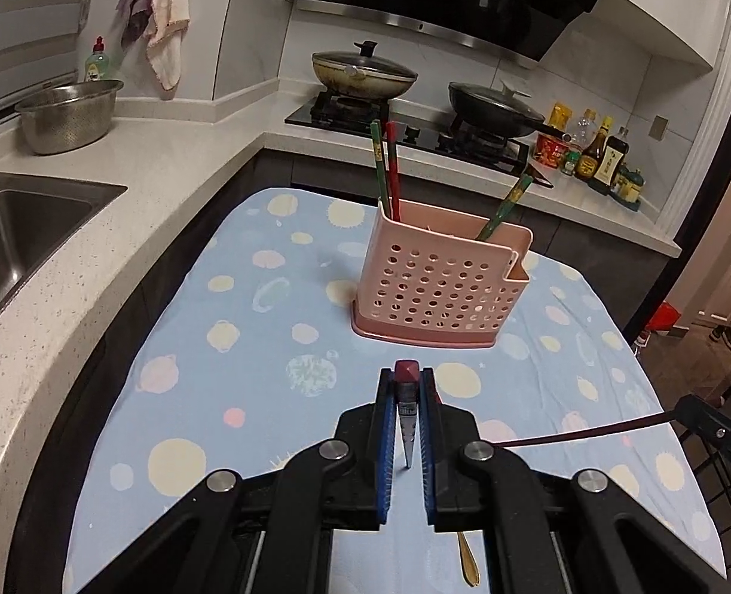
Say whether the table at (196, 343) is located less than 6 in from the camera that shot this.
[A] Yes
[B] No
B
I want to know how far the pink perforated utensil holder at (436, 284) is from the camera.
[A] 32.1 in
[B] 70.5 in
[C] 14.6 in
C
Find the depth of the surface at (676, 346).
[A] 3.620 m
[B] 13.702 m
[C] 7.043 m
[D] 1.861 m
D
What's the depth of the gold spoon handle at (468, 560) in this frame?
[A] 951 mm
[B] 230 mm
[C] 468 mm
B
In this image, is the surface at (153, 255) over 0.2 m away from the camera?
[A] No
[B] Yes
B
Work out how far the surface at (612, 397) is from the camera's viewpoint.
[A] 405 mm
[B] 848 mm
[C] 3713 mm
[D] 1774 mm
A
